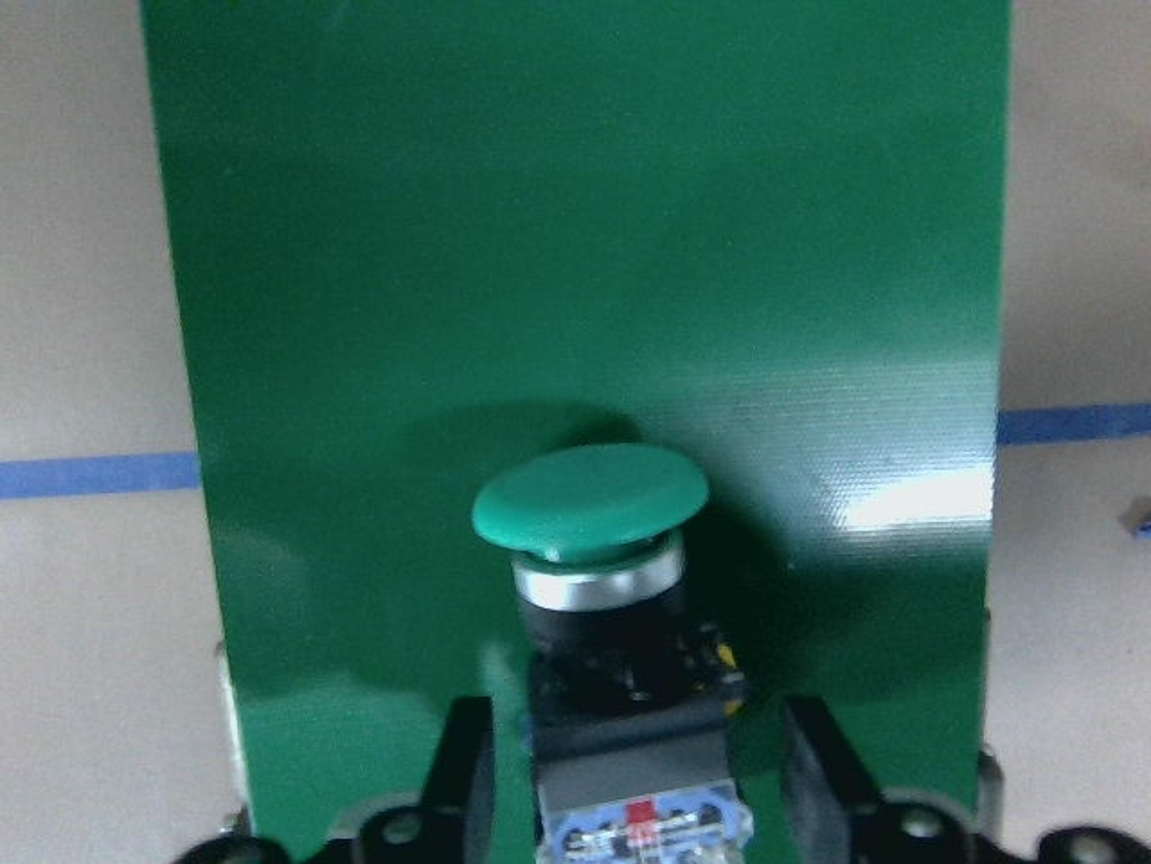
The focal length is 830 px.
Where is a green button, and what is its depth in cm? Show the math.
Position in the image: (581, 504)
Edge pixels: (475, 504), (702, 504)
Size in pixels = 702 - 475 = 227 px
Actual size: about 4.0 cm
Distance from the camera = focal length * actual size / size in pixels = 830 * 4.0 / 227 = 14.6 cm
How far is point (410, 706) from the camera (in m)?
0.164
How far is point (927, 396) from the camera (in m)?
0.158
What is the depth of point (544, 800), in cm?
13.9
